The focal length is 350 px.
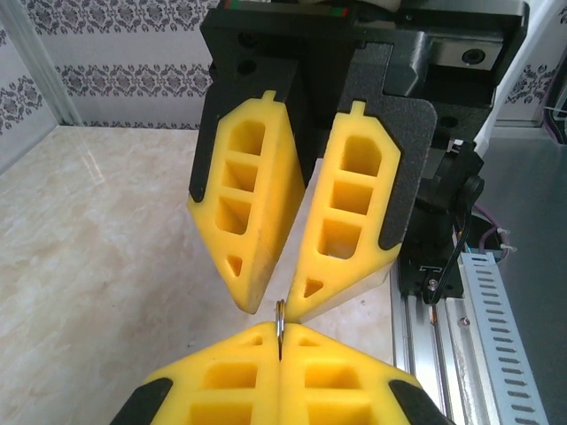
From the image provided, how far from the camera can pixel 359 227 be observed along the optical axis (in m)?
0.094

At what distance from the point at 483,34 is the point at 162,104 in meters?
0.771

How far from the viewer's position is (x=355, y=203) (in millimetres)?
101

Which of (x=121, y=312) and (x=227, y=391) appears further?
(x=121, y=312)

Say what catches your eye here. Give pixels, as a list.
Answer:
- thin metal keyring (279, 317)

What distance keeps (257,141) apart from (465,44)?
0.067 metres

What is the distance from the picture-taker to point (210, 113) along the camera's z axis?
10.8cm

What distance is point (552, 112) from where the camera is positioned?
602 millimetres

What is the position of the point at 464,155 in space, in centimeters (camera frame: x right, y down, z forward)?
(18.8, -6.0, 34.7)

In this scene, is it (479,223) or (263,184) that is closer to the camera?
(263,184)

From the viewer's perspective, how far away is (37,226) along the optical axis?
542 mm

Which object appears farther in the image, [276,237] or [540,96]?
[540,96]

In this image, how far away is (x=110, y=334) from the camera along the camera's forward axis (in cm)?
40.0

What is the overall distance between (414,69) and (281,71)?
0.126 feet

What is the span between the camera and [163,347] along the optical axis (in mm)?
383

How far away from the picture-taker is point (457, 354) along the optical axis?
0.354 meters

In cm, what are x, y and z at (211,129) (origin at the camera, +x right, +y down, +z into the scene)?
(-2.0, -2.6, 10.8)

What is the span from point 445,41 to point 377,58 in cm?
2.3
